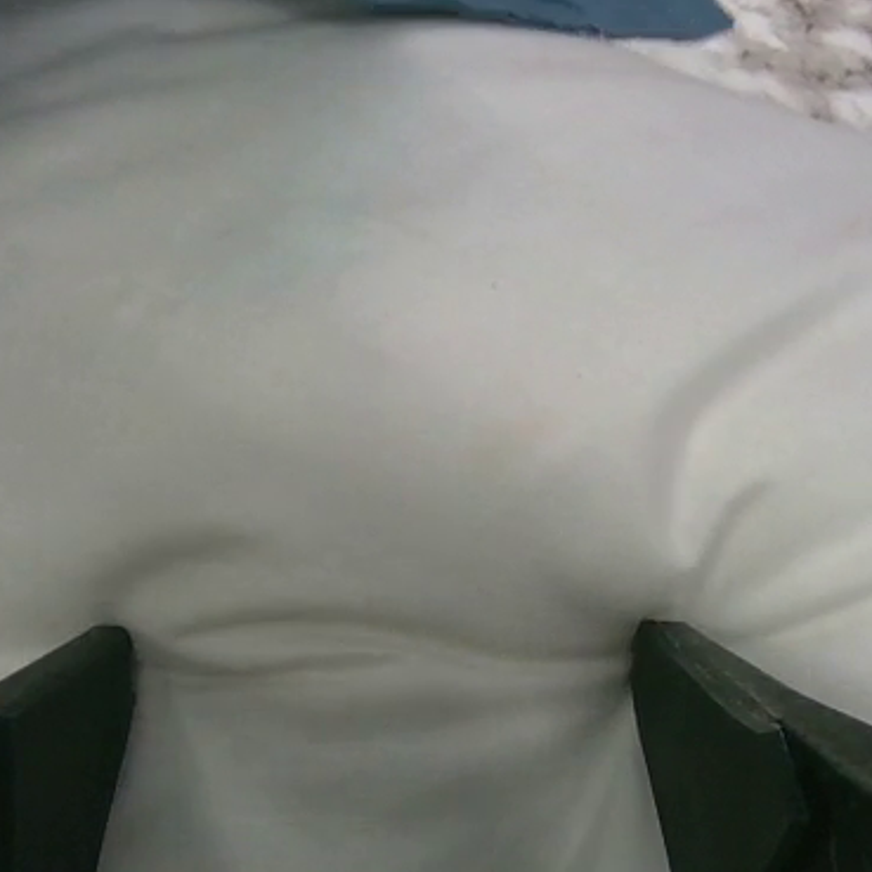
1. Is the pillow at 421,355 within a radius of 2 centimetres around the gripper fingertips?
no
